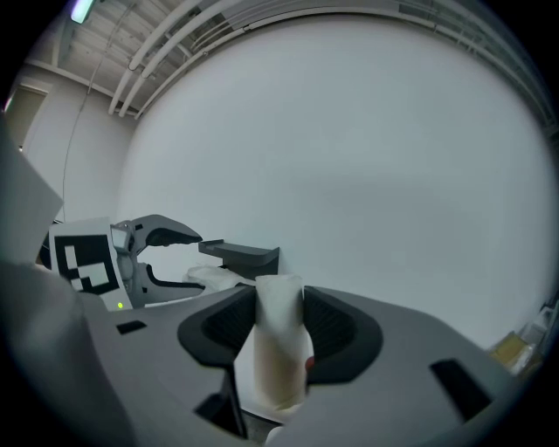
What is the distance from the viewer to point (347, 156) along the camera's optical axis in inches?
9.64

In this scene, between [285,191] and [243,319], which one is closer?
[243,319]

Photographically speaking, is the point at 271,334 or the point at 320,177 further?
the point at 320,177

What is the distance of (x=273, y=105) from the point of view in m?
0.307

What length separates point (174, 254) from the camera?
423mm

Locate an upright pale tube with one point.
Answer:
(278, 367)

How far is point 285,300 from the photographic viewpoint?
0.098 metres

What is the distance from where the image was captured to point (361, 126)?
234mm

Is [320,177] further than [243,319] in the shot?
Yes

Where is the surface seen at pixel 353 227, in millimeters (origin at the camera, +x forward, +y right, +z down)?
(239, 145, 15)

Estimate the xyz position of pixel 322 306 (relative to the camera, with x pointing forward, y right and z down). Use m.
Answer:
(0.077, 0.029, 0.059)

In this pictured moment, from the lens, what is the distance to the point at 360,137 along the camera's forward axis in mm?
235

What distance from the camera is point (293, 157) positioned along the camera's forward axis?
0.282 m

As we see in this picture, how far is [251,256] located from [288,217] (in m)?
0.113

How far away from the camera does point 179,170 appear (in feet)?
1.414

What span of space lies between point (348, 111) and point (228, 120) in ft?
1.185

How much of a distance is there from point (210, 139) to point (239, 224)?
0.326 m

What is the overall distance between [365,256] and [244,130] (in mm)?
439
